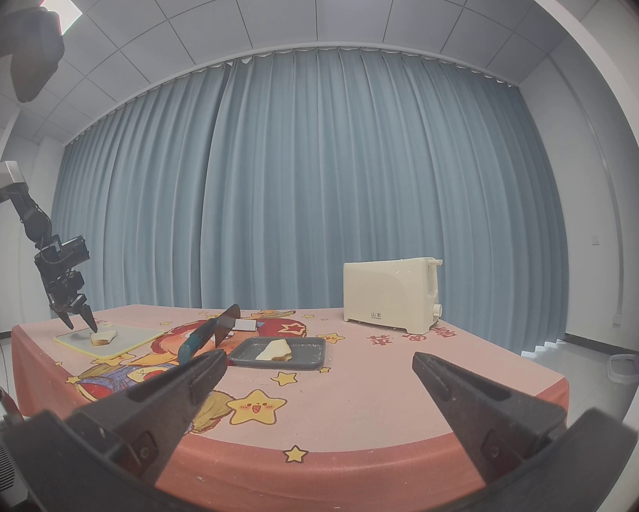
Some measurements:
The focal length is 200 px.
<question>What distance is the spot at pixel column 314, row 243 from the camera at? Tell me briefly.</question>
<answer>Depth: 120.3 centimeters.</answer>
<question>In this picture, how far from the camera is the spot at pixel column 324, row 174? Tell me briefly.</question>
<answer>Somewhere near 121.9 centimeters.</answer>
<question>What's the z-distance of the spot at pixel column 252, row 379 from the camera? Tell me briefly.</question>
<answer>Depth: 24.1 centimeters.</answer>
